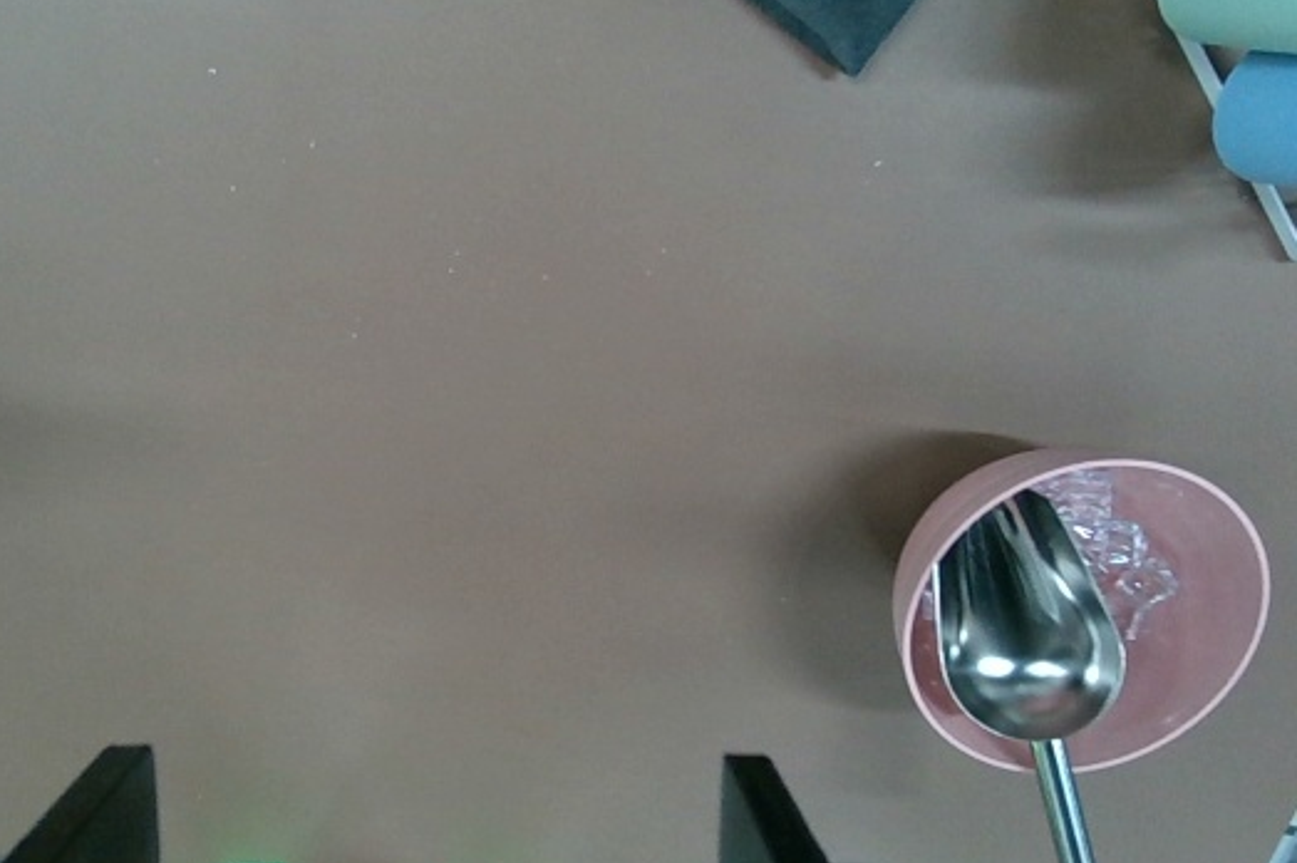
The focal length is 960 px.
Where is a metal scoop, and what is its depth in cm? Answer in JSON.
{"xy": [1030, 638], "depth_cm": 54.5}
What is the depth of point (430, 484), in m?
0.60
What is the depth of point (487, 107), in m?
0.53
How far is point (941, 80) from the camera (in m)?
0.52
